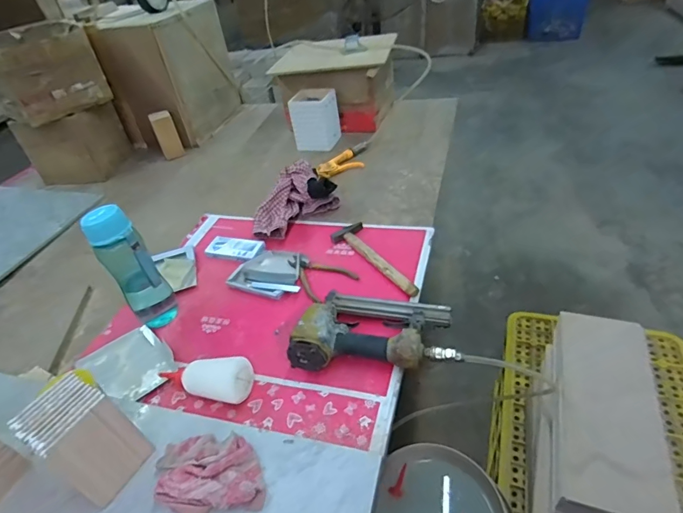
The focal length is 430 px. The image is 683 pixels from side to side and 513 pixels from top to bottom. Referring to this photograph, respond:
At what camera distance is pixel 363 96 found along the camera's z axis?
4.157 feet

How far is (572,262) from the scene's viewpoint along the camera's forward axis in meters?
1.747

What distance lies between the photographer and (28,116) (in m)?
1.133

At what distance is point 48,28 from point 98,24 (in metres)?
0.143

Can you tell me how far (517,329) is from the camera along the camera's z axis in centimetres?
114.4

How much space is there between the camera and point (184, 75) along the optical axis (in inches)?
51.62

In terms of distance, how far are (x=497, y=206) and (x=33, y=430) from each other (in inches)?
80.86

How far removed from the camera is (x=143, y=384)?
0.685 m

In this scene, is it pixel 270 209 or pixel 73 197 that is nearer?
pixel 270 209

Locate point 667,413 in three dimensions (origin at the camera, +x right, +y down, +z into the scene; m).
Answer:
(0.705, 0.339, 0.928)

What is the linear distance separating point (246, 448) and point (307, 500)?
4.08 inches

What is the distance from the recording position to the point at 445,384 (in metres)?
1.348

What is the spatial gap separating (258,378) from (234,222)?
0.458 m

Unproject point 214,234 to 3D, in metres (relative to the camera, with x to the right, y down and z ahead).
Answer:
(-0.290, -0.050, 0.984)

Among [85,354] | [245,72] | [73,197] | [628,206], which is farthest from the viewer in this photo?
[245,72]

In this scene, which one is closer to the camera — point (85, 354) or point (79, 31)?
point (85, 354)

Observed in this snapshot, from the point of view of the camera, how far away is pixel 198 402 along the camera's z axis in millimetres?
655

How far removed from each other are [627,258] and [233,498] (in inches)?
69.21

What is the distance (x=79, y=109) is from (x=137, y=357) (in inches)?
32.59

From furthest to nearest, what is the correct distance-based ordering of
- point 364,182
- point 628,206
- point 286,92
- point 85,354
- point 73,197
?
point 628,206 > point 286,92 > point 73,197 > point 364,182 > point 85,354

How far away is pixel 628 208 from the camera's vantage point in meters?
1.889

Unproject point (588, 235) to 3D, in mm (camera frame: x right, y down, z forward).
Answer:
(1149, -97, 1993)

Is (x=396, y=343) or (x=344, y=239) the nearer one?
(x=396, y=343)
